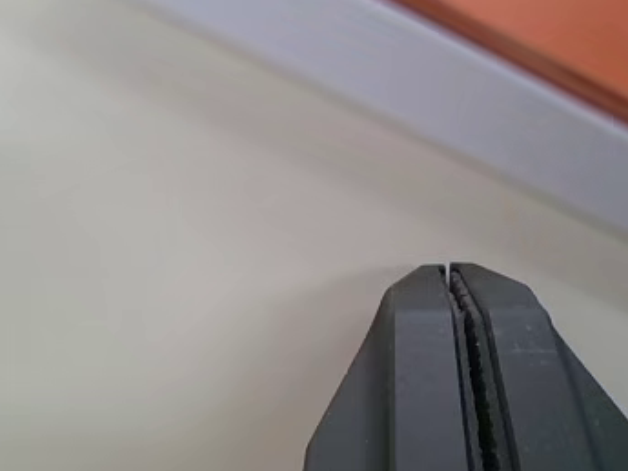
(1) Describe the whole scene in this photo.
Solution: A dark grey gripper reaches in from the lower right over a plain, pale cream surface. Behind it, a blurry light grey or whitish band runs diagonally, with an orange area beyond it in the upper right corner. No separate small objects can be made out on the pale surface.
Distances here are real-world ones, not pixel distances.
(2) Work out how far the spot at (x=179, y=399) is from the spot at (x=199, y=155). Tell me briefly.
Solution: Around 3.6 centimetres, point to point.
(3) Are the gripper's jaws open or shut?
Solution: The gripper's jaws are shut, or very nearly so.
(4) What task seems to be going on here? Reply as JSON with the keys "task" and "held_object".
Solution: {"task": "unclear; the gripper is over a plain pale surface", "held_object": null}
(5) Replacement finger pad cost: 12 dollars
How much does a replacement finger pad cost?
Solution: A replacement finger pad costs 12 dollars.
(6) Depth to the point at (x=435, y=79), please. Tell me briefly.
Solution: 11.1 centimetres from the camera.
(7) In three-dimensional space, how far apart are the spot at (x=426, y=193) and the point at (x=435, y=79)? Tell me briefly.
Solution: ~1.8 centimetres
